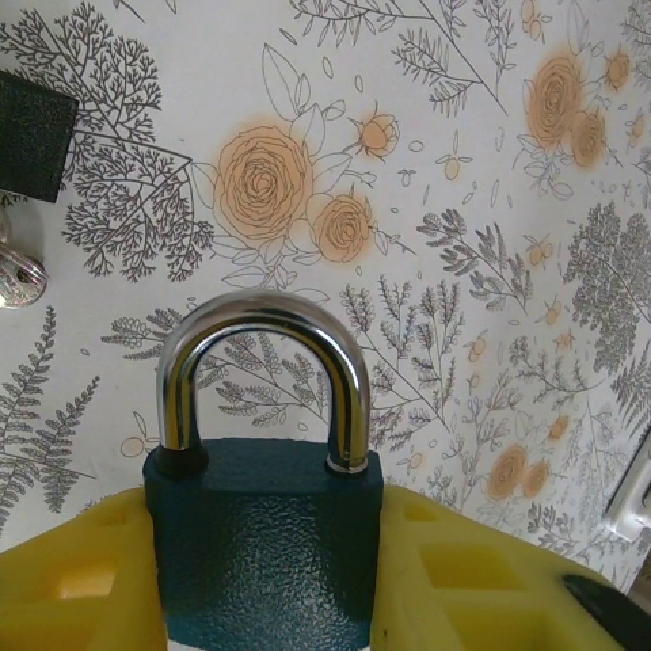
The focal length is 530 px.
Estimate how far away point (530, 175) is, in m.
0.266
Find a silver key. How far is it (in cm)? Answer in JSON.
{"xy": [4, 285], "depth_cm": 14.9}
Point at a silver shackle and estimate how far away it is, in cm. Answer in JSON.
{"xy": [248, 311], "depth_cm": 7.5}
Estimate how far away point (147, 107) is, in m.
0.159
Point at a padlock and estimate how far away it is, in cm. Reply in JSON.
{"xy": [266, 525], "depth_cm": 7.9}
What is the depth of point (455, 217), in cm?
24.5
